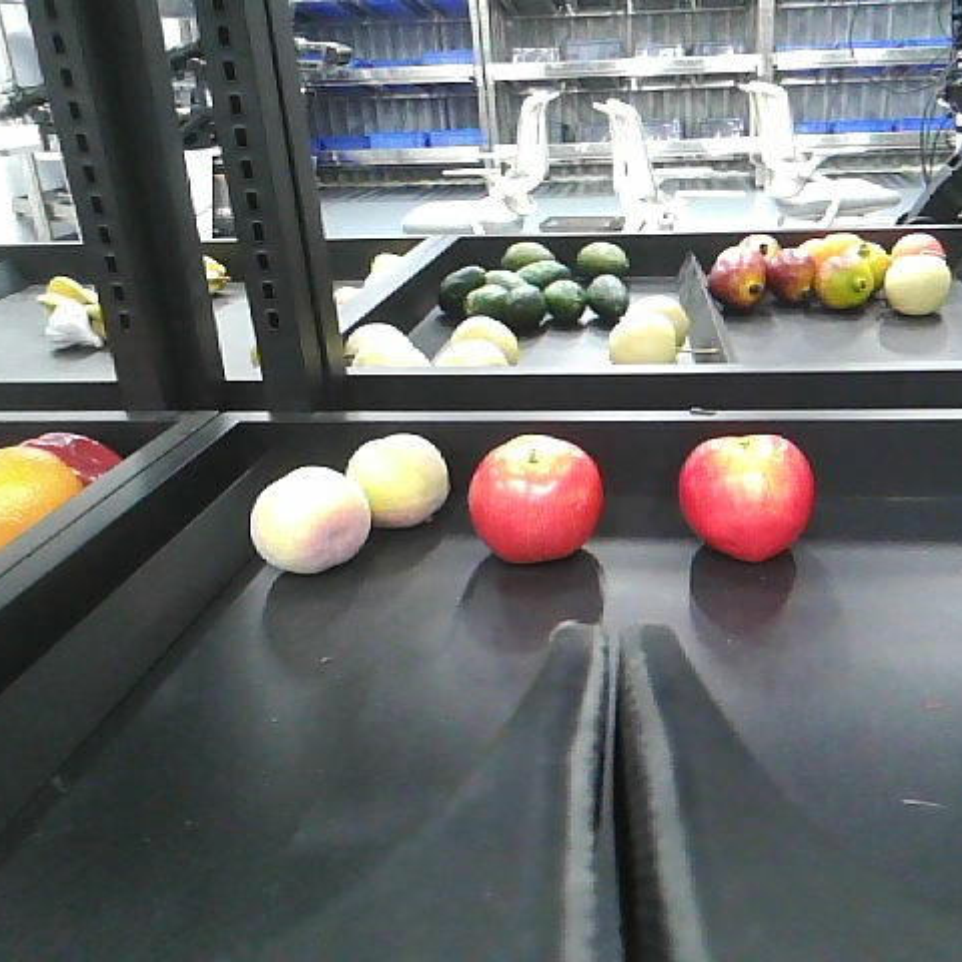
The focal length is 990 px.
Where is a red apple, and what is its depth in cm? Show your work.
Pixel: (746, 486)
Edges: (680, 499), (814, 499)
Span in pixels = 814 − 680 = 134 px
Physical span ≈ 9.6 cm
Distance = focal length × physical span ÷ span in pixels = 990 × 9.6 ÷ 134 = 70.9 cm
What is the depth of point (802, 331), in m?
1.264
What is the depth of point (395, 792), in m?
0.513
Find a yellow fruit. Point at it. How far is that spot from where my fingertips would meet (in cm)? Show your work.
Where the fingertips would meet: at (611, 700), depth ≈ 12.0 cm
Yellow fruit: at (399, 469), depth ≈ 77.3 cm
Ahead = object depth − fingertip depth = 77.3 − 12.0 = 65.3 cm
Right of the fingertips ≈ -16.4 cm
Down from the fingertips ≈ -1.7 cm
Total distance = √(ahead² + right² + down²) = √(65.3² + (-16.4)² + (-1.7)²) = 67.3 cm
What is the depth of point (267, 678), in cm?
61.1
